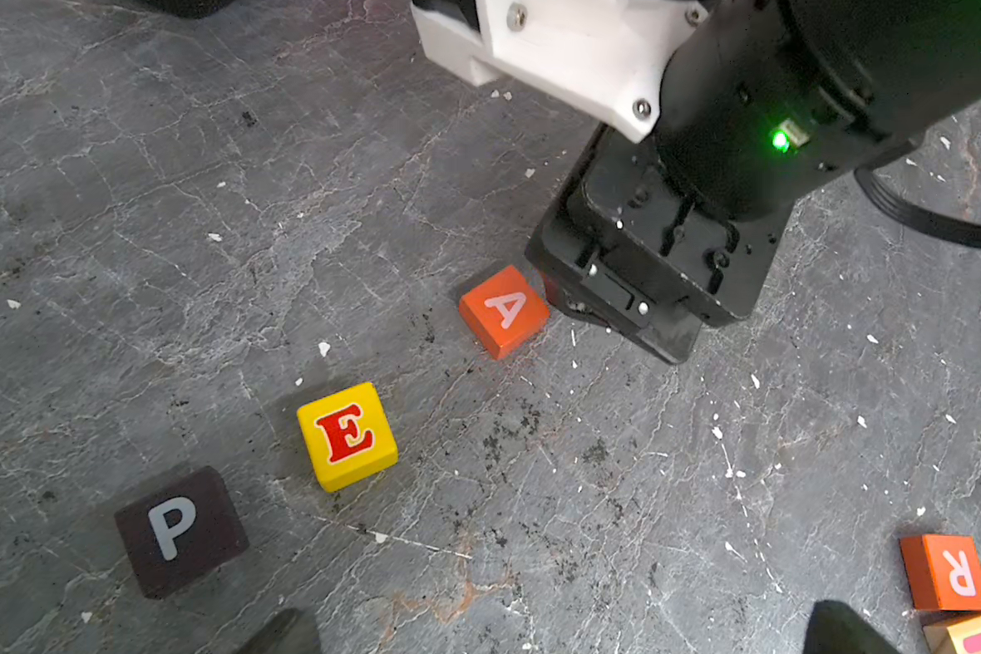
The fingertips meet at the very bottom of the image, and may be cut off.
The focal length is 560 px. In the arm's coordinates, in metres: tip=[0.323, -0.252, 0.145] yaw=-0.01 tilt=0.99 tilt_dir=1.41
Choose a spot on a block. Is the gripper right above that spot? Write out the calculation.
Block: pixel (504, 311)
Going straight down, the gripper lands at: (484, 649)
Gap right in the image ≈ -0.001 m
Gap up in the image ≈ 0.128 m
Image right, in the arm's axes = (cos(yaw), sin(yaw)) = (cos(-0.01), sin(-0.01)) = (1.000, -0.010)
Image up, in the arm's axes = (-sin(yaw), cos(yaw)) = (0.010, 1.000)
Move = gap right * image right + gap up * image up = -0.001 * (1.000, -0.010) + 0.128 * (0.010, 1.000) = (0.000, 0.128) m
Goal = tip + move = (0.323, -0.252) + (0.000, 0.128) = (0.323, -0.124) m
Length of the move = sqrt(0.000^2 + 0.128^2) = 0.128 m
Lined up (within 0.02 m)? 0.128 >= 0.02, so no
